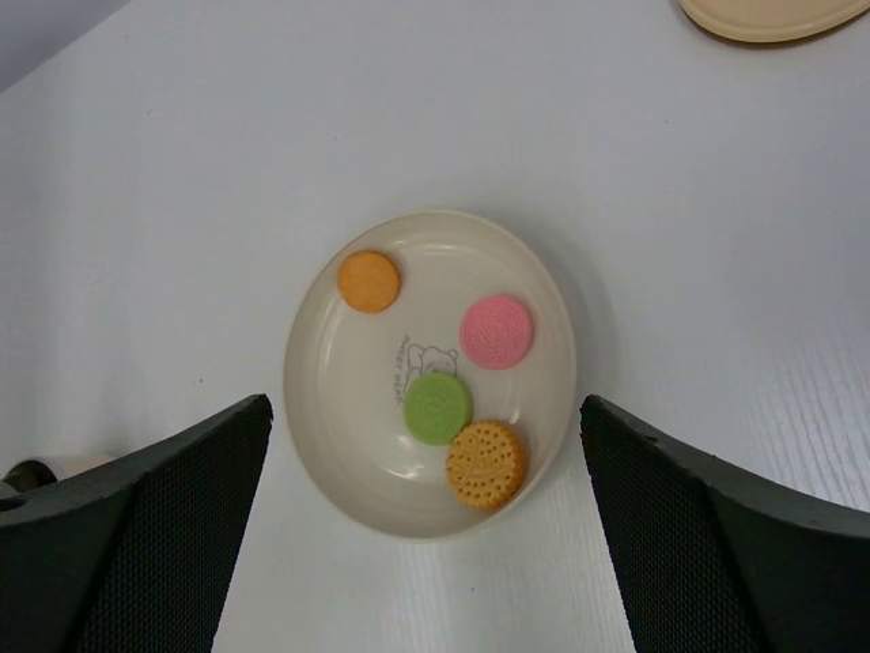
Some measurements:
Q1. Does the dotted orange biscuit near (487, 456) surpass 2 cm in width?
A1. Yes

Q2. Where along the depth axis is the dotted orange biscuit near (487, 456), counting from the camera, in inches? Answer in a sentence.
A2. The z-distance from the camera to the dotted orange biscuit near (487, 456) is 11.5 in.

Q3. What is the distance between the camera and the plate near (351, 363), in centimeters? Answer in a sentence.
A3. The estimated depth of the plate near (351, 363) from the camera is 35.9 cm.

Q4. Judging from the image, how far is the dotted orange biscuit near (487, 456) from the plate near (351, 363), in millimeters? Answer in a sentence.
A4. The 3D distance between the dotted orange biscuit near (487, 456) and the plate near (351, 363) comes to 118 mm.

